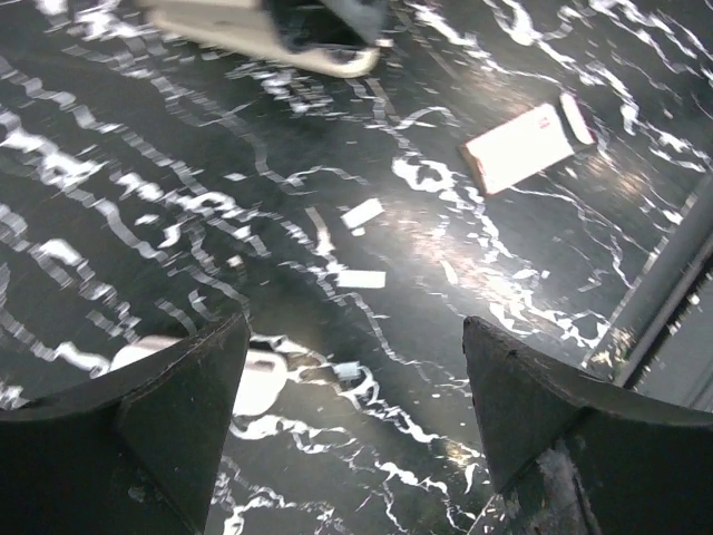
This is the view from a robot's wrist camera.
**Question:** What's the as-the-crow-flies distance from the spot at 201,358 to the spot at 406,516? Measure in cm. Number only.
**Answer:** 27.9

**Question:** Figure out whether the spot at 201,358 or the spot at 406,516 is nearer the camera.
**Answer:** spot at 201,358

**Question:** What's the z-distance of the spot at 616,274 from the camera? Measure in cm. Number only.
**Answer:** 32.5

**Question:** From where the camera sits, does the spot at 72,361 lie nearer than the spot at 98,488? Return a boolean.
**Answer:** false

